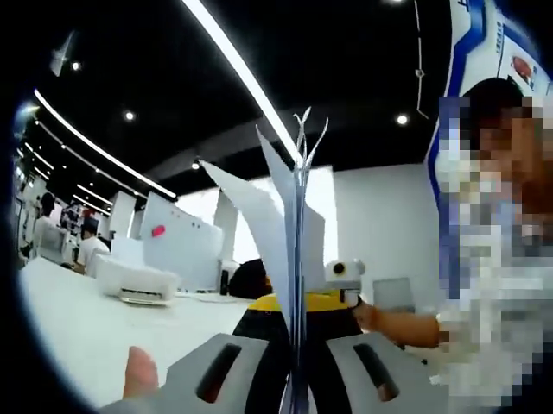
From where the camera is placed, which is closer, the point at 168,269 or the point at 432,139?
the point at 168,269

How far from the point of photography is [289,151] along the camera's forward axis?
2.549m

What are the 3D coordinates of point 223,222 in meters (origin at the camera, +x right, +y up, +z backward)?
(-1.351, -0.276, -3.477)

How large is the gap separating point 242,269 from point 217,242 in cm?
35.6

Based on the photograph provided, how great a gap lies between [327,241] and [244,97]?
230.7 cm

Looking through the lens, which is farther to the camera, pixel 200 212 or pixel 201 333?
pixel 200 212

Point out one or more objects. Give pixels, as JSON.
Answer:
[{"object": "papers", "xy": [289, 224]}, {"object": "worktop", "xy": [77, 336]}]

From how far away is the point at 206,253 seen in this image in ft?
4.686

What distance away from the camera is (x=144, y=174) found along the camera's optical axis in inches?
129.21

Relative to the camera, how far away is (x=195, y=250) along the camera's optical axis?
1.300m

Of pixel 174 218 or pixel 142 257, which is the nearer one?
pixel 142 257

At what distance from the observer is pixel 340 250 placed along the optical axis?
2.458 meters

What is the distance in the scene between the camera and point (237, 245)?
3170 mm

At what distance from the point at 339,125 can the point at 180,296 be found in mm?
2687

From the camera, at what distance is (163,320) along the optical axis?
40.4cm

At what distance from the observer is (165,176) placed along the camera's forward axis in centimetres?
346.6

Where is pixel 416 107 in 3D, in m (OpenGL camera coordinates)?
(1.781, 1.427, -1.803)

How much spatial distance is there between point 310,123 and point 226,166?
1809 millimetres
